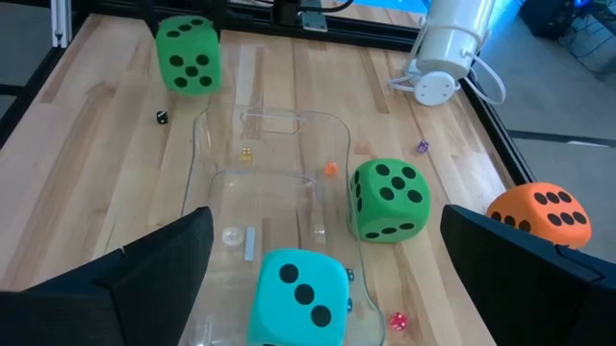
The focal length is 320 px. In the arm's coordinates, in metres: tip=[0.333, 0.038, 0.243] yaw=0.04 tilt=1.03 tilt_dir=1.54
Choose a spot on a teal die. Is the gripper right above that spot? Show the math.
Teal die: at (300, 306)
Where the gripper would land: (292, 332)
Error right in the image ≈ 0.007 m
Error up in the image ≈ 0.020 m
Image right, in the arm's axes = (cos(yaw), sin(yaw)) = (cos(0.04), sin(0.04)) = (0.999, 0.040)
Image up, in the arm's axes = (-sin(yaw), cos(yaw)) = (-0.040, 0.999)
Move = error right · image right + error up · image up = 0.007 · (0.999, 0.040) + 0.020 · (-0.040, 0.999) = (0.006, 0.020) m
New position = tip + move = (0.333, 0.038) + (0.006, 0.020) = (0.339, 0.058) m
Length of the move = √(0.006² + 0.020²) = 0.021 m
Lined up (within 0.02 m)? 0.021 ≥ 0.02, so no
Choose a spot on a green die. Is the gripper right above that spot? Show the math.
Green die: at (390, 191)
Where the gripper would land: (292, 332)
Error right in the image ≈ 0.105 m
Error up in the image ≈ 0.147 m
Image right, in the arm's axes = (cos(yaw), sin(yaw)) = (cos(0.04), sin(0.04)) = (0.999, 0.040)
Image up, in the arm's axes = (-sin(yaw), cos(yaw)) = (-0.040, 0.999)
Move = error right · image right + error up · image up = 0.105 · (0.999, 0.040) + 0.147 · (-0.040, 0.999) = (0.099, 0.151) m
New position = tip + move = (0.333, 0.038) + (0.099, 0.151) = (0.432, 0.189) m
Length of the move = √(0.099² + 0.151²) = 0.181 m
Lined up (within 0.02 m)? 0.181 ≥ 0.02, so no
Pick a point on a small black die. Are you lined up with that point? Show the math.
Small black die: at (161, 114)
Where the gripper would land: (292, 332)
Error right in the image ≈ -0.190 m
Error up in the image ≈ 0.283 m
Image right, in the arm's axes = (cos(yaw), sin(yaw)) = (cos(0.04), sin(0.04)) = (0.999, 0.040)
Image up, in the arm's axes = (-sin(yaw), cos(yaw)) = (-0.040, 0.999)
Move = error right · image right + error up · image up = -0.190 · (0.999, 0.040) + 0.283 · (-0.040, 0.999) = (-0.201, 0.275) m
New position = tip + move = (0.333, 0.038) + (-0.201, 0.275) = (0.132, 0.313) m
Length of the move = √((-0.201)² + 0.275²) = 0.341 m
Lined up (within 0.02 m)? 0.341 ≥ 0.02, so no
